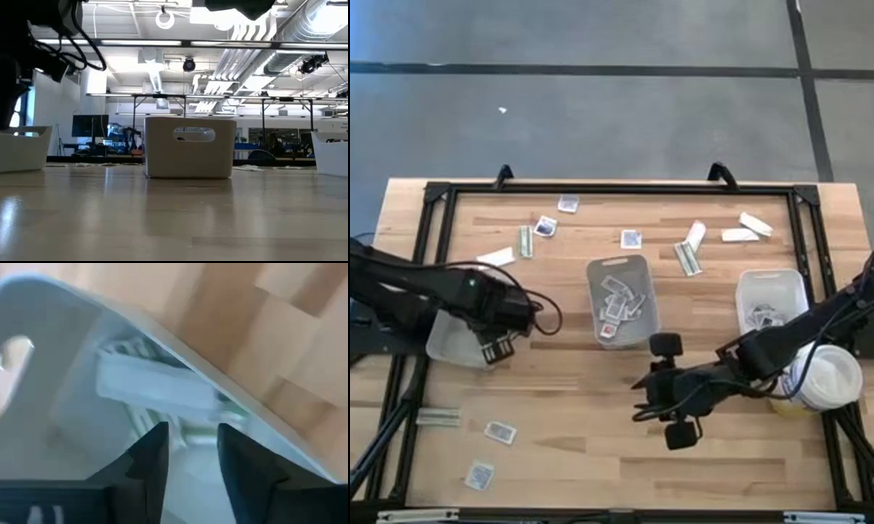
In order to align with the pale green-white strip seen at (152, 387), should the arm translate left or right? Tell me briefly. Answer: Confirmed: left.
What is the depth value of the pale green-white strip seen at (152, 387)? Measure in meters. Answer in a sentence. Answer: I'd estimate 0.162 meters.
